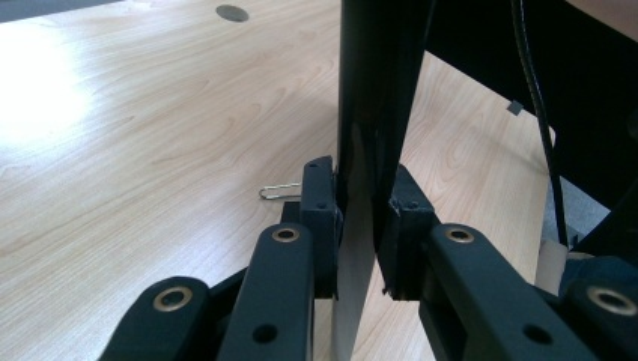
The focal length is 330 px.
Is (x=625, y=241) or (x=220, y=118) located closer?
(x=220, y=118)

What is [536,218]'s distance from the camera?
40.0 centimetres

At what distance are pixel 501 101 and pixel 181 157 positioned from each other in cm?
53.7

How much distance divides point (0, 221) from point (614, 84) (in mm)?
1336

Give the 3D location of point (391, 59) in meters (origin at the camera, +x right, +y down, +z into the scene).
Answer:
(0.014, -0.024, 0.063)

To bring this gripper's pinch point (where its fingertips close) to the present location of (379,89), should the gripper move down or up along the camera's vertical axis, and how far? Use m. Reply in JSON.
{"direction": "up", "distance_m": 0.021}

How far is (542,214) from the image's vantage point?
16.11 inches

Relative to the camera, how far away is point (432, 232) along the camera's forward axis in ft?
0.25

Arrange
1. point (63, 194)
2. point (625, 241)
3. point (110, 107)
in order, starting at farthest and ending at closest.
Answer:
1. point (625, 241)
2. point (110, 107)
3. point (63, 194)

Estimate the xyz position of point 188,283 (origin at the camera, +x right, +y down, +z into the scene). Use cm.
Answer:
(-2.5, 2.0, 6.3)

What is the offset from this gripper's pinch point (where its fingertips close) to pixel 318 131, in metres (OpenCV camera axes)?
(-0.011, -0.059, 0.268)

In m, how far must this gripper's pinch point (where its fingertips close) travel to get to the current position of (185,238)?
0.19

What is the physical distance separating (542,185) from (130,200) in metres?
0.50

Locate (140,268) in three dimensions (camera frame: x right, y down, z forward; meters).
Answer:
(-0.128, 0.063, 0.233)

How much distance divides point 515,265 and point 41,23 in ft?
1.90

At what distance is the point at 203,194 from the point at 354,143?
0.23m

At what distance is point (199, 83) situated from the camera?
373mm

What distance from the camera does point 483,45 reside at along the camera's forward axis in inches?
39.67

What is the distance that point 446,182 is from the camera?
39.1cm

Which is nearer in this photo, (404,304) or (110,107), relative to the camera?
(404,304)

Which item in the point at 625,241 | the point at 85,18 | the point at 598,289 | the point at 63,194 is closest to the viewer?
the point at 598,289

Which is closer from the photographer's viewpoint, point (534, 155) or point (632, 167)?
point (534, 155)

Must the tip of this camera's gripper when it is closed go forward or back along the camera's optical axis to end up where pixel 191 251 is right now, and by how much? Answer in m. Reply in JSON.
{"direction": "forward", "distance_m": 0.140}

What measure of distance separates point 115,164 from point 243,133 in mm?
121

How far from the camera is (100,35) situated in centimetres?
37.7

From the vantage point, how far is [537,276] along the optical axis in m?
0.35

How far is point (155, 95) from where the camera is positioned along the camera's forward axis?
0.34 m
